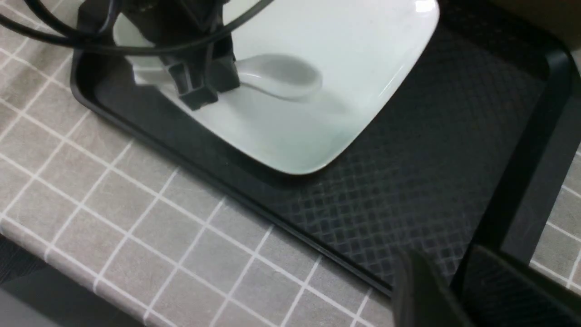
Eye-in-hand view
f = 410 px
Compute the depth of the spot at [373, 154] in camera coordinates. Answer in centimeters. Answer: 37.4
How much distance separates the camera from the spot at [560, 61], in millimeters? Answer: 406
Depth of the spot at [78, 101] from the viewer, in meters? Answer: 0.361
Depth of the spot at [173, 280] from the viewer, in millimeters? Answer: 331
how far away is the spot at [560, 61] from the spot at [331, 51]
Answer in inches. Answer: 8.9
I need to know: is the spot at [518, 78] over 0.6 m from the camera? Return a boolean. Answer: False
